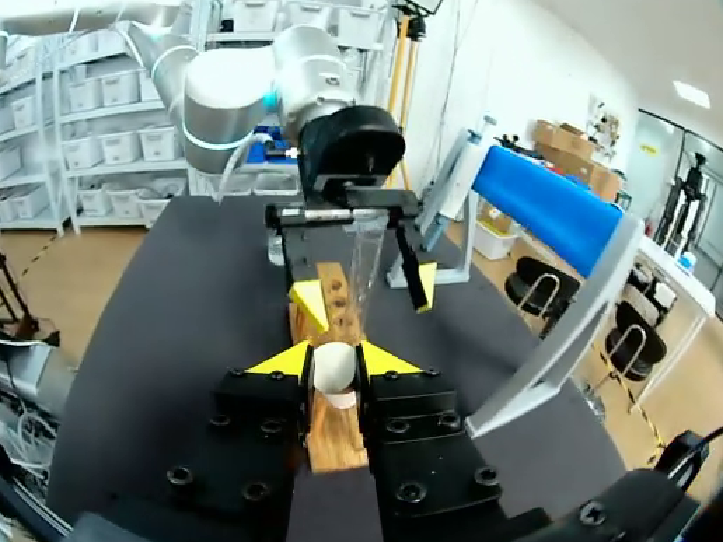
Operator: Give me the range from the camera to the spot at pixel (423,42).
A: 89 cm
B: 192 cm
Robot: B
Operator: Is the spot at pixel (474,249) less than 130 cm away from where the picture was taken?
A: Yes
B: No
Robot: B
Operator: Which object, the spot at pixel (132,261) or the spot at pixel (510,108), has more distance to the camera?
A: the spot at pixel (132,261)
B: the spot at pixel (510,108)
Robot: B
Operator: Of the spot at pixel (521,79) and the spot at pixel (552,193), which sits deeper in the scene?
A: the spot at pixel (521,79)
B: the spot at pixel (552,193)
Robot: A
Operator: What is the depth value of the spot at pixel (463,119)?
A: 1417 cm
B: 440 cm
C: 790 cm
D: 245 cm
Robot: D
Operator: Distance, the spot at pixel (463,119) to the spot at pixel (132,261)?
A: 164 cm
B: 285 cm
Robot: B
